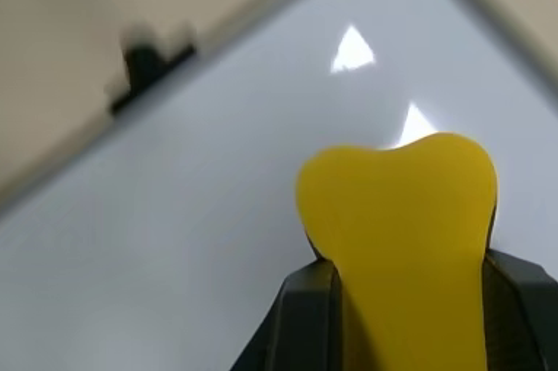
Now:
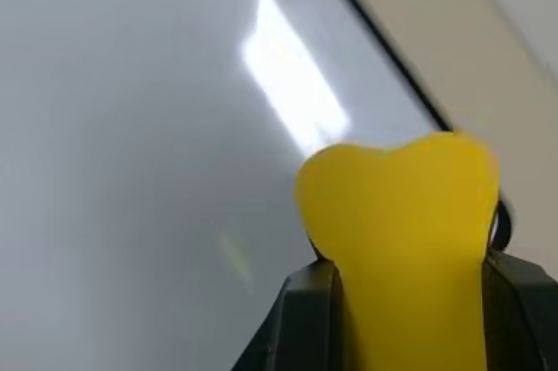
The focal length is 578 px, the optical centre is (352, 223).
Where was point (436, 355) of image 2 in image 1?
moved
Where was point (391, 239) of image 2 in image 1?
moved
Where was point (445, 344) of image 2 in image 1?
moved
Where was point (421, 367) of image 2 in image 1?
moved
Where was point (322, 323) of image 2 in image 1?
on the gripper
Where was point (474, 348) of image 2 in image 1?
moved
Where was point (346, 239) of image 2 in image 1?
moved
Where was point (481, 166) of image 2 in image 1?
moved
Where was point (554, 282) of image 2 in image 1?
on the gripper
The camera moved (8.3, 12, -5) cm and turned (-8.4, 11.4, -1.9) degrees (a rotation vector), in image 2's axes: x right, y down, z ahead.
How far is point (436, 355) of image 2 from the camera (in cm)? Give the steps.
Match in image 1: it moved, so can't triangulate
Depth ~ 9.2 cm
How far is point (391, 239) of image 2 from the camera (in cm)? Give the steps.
Match in image 1: it moved, so can't triangulate
Depth ~ 9.4 cm
